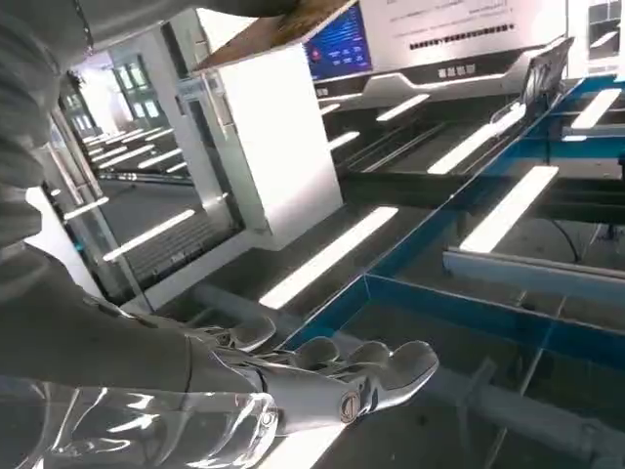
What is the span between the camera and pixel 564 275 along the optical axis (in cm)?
212.5

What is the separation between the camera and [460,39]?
5655 millimetres

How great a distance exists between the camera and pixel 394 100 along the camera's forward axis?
601.8 centimetres

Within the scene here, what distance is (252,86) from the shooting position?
118.28 inches

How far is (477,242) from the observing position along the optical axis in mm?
2422

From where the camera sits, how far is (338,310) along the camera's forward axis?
89.24 inches

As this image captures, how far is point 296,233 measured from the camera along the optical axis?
3.402 m

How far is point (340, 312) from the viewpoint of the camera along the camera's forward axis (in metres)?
2.275

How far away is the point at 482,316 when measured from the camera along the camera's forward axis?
6.965ft
